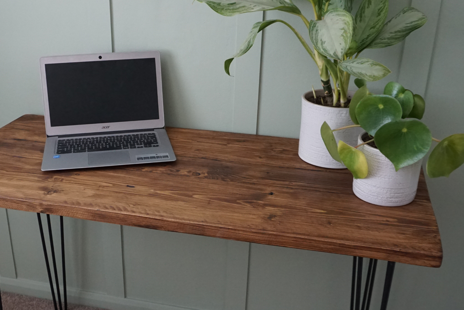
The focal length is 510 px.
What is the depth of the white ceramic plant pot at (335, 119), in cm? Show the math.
Opposite edges: (311, 90), (311, 164)
Actual size: about 18.7 cm
Size in pixels = 164 - 90 = 74 px
Depth = focal length * actual size / size in pixels = 510 * 18.7 / 74 = 128.9 cm
